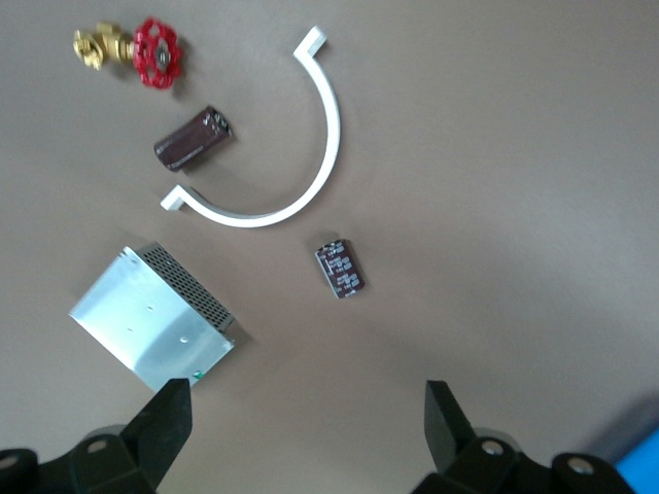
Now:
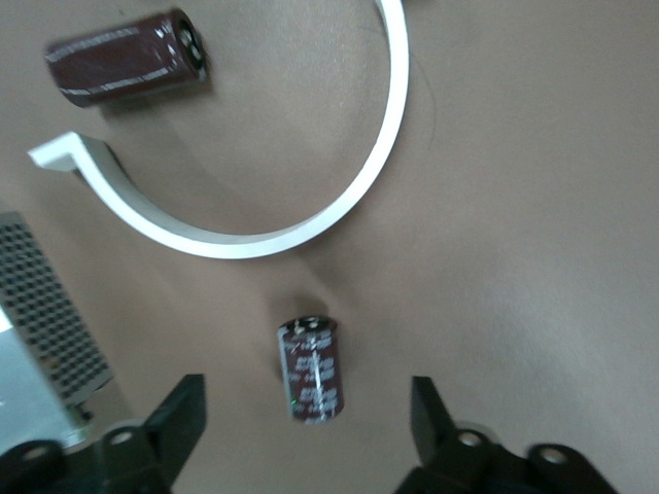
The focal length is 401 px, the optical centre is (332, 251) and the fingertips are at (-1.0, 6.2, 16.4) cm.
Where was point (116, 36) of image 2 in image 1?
[186, 131]
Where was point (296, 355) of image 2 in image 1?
[327, 260]
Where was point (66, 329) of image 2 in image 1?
[202, 296]
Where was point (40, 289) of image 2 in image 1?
[182, 278]
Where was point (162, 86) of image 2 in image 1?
[212, 147]
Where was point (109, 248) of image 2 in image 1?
[209, 244]
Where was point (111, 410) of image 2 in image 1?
[239, 335]
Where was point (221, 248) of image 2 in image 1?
[269, 218]
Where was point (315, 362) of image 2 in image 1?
[338, 260]
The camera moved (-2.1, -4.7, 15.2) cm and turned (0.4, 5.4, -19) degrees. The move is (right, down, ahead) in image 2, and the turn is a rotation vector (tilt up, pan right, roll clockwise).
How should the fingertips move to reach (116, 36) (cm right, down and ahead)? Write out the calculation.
Same point in image 1: (186, 131)
Lens distortion: small
With the camera's turn undone = (186, 131) rotated by (-0.4, -5.4, 19) degrees = (192, 81)
Parallax in x = 192 - 116 = 76 px
Pixels from centre = 192 - 332 = -140 px
Depth = (focal length * move right - pixels from centre * move ahead) / parallax = (401 * (-2.1) - (-140) * 15.2) / 76 = (-842.1 - (-2128)) / 76 = 1285.9 / 76 = 16.9 cm
Right of the camera ≈ -9.2 cm
Down from the camera ≈ -9.1 cm
Offset = (right, down, depth) - fingertips = (-9.2, -9.1, 16.9) - (-1.0, 6.2, 16.4) = (-8.2, -15.3, 0.5) cm
Would the fingertips close on that exact spot? no
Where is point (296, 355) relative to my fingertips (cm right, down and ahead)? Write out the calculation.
Same point in image 1: (327, 260)
Lens distortion: small
With the camera's turn undone = (327, 260) rotated by (-0.4, -5.4, 19) degrees = (287, 254)
Parallax in y = 254 - 355 = -101 px
Pixels from centre = 254 - 251 = 3 px
Depth = (focal length * move down - pixels from centre * move ahead) / parallax = (401 * (-4.7) - 3 * 15.2) / (-101) = (-1884.7 - 45.6) / (-101) = -1930.3 / (-101) = 19.1 cm
Right of the camera = (x - centre x) * depth / focal length = (296 - 332) * 19.1 / 401 = -1.7 cm
Down from the camera = (y - centre y) * depth / focal length = (355 - 251) * 19.1 / 401 = 5.0 cm
Offset = (right, down, depth) - fingertips = (-1.7, 5.0, 19.1) - (-1.0, 6.2, 16.4) = (-0.7, -1.2, 2.7) cm
Would the fingertips close on that exact spot? no
